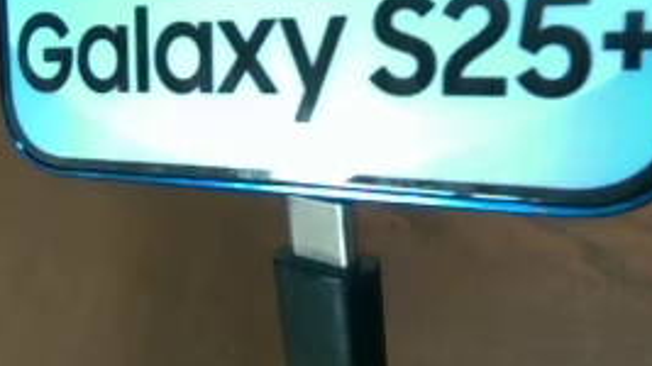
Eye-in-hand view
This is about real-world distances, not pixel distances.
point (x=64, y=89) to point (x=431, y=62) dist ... 4.1 cm
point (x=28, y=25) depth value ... 8.6 cm
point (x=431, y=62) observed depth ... 6.7 cm
